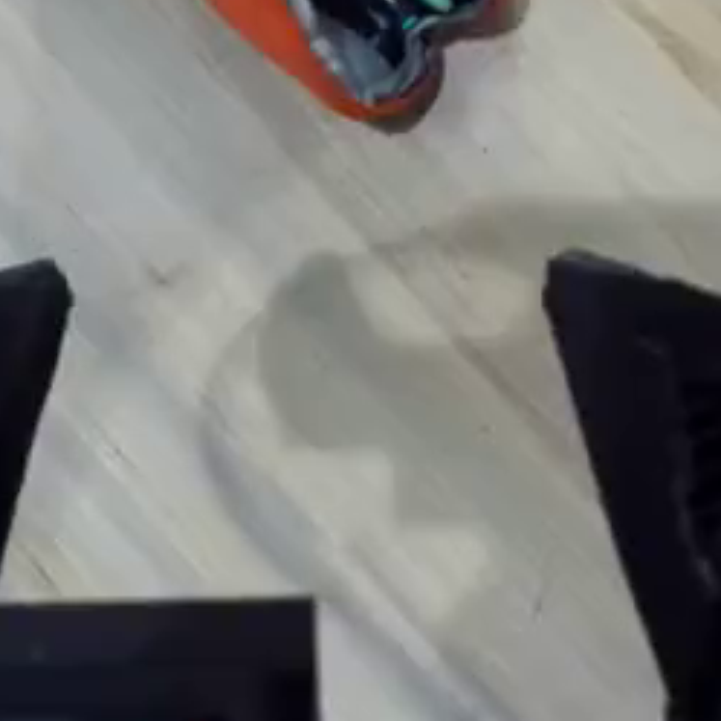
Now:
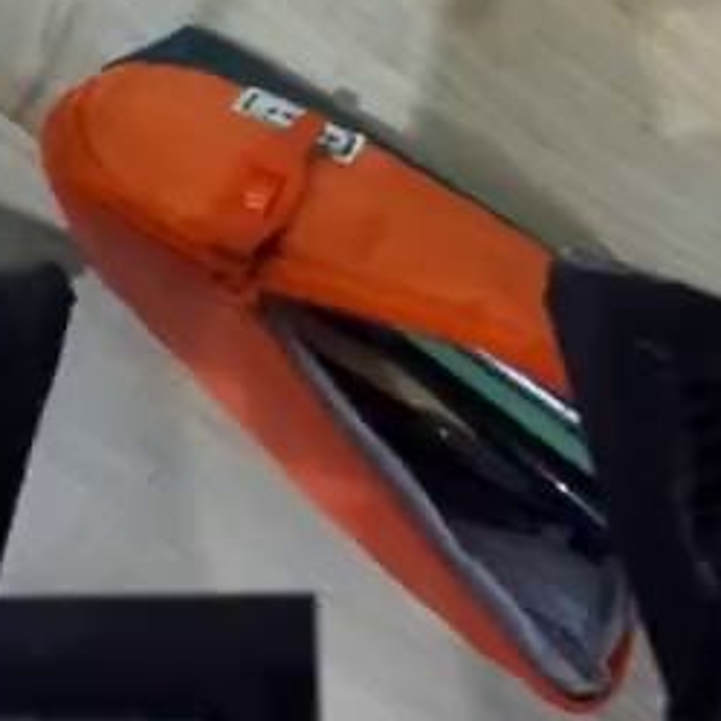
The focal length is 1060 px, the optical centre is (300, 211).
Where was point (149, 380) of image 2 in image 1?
out of view
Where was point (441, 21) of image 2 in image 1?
out of view
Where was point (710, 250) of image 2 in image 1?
out of view
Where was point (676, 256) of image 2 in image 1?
out of view
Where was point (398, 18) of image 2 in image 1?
out of view
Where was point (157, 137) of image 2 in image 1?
out of view
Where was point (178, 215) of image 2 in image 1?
out of view
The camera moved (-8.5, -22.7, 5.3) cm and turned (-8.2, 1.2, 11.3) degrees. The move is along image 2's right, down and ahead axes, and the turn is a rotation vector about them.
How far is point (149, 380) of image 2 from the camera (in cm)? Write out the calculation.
Same point in image 1: out of view, so can't triangulate
Depth ≈ 36.7 cm
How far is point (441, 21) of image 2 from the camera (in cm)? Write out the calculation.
Same point in image 1: out of view, so can't triangulate
Depth ≈ 33.2 cm
